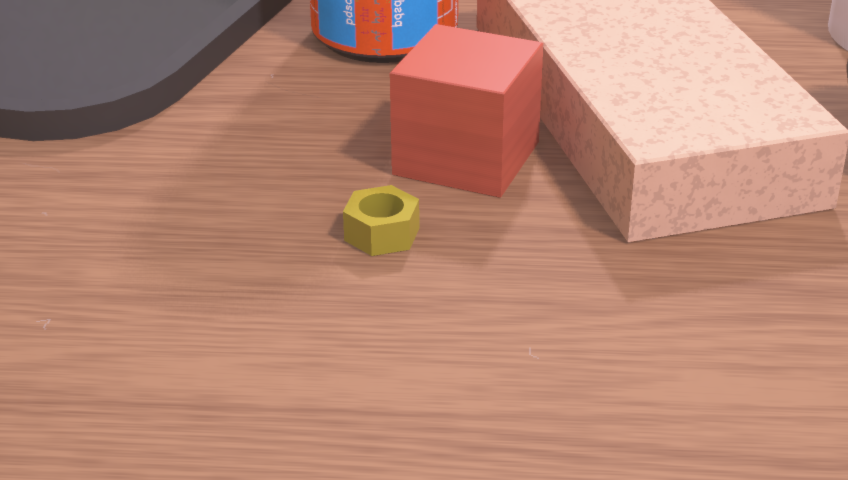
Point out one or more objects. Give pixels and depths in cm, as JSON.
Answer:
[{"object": "block", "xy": [466, 109], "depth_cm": 39.9}]

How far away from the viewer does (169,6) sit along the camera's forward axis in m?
0.518

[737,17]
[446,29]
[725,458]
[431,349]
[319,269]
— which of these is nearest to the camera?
[725,458]

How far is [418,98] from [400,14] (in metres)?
0.077

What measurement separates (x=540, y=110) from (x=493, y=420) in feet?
0.485

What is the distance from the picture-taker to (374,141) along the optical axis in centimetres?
44.0

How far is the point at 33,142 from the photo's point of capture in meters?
0.441

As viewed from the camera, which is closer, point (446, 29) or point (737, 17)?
point (446, 29)

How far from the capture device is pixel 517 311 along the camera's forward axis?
1.198 ft

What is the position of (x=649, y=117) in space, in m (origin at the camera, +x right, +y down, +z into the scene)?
(0.065, -0.035, 0.396)

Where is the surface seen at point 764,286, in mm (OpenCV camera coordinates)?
(92, 13, 374)

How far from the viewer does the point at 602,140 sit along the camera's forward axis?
1.304 feet

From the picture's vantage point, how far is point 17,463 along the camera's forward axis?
318 mm

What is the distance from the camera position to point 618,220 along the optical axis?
0.395m

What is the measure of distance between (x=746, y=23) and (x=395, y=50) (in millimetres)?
133

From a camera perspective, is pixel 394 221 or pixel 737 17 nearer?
pixel 394 221

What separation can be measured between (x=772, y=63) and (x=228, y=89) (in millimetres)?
179

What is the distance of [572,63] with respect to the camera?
0.425 meters
